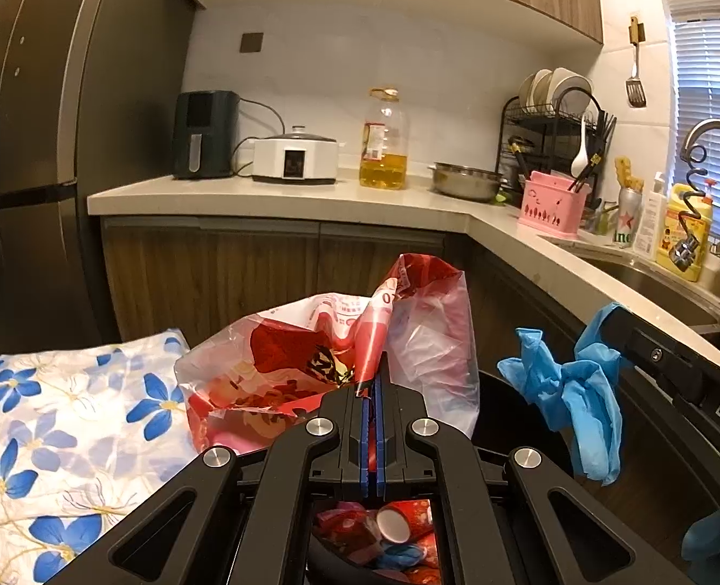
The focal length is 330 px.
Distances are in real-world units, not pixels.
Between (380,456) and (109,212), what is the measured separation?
0.883 metres

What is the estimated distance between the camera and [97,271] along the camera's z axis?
2.273 ft

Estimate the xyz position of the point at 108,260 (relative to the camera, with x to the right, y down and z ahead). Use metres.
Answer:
(-0.690, -0.081, 0.701)

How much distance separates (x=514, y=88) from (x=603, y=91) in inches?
16.13

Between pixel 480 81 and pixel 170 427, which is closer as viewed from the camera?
pixel 170 427

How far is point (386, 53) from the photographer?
3.320ft

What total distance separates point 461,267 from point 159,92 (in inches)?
45.23

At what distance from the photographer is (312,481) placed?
0.068 metres

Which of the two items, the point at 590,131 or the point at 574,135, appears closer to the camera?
the point at 590,131

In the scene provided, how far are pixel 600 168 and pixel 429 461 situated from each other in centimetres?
121.4

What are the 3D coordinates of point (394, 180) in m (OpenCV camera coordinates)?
(0.109, -0.358, 1.008)

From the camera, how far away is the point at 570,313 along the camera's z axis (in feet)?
1.278

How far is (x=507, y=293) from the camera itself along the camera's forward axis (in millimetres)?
574

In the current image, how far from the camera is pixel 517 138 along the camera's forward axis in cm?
106.6

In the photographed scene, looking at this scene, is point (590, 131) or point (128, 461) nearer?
point (128, 461)

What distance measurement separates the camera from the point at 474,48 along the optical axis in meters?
1.005

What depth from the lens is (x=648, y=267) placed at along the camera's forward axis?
586mm
